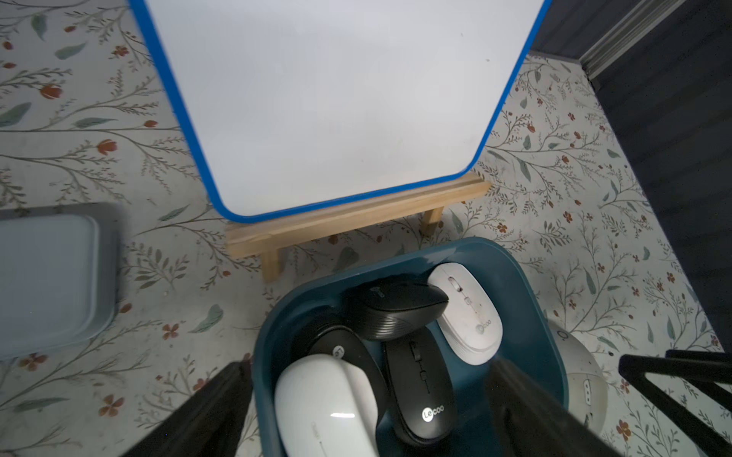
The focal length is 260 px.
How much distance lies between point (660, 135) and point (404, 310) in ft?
2.134

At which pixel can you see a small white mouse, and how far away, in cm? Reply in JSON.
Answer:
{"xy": [467, 316], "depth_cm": 25.5}

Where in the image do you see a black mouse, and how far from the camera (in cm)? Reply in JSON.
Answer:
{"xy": [420, 392], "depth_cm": 22.0}

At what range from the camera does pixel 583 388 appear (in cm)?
25.7

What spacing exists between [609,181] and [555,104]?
0.159 meters

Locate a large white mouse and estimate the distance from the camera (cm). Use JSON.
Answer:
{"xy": [328, 399], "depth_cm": 17.6}

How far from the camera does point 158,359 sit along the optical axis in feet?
0.666

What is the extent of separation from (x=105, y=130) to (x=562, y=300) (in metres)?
0.543

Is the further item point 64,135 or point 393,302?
point 64,135

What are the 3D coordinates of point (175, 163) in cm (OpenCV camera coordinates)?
(-18.9, -6.0, 25.5)

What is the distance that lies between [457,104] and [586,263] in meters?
0.338

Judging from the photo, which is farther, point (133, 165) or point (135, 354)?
point (133, 165)

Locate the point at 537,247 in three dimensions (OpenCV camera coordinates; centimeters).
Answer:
(23.5, 2.5, 35.0)

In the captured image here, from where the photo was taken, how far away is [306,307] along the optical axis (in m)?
0.220

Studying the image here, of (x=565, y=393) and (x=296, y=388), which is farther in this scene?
(x=565, y=393)

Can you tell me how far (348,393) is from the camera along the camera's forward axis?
0.179 metres

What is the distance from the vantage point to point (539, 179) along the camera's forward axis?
1.295 ft

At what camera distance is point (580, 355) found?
0.890 feet

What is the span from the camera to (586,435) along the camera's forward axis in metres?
0.061

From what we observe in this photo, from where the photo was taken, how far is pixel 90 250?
0.622 feet
